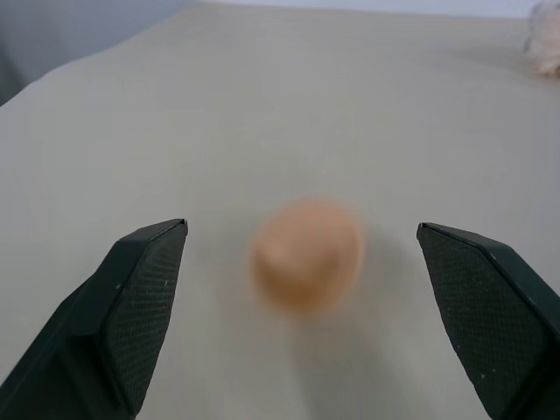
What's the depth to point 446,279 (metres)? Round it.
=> 0.09 m or so.
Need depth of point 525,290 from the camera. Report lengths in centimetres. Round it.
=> About 6 cm from the camera.
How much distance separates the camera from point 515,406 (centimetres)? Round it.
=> Close to 6 cm.
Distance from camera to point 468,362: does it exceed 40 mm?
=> Yep.
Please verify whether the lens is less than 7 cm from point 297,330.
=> Nope.
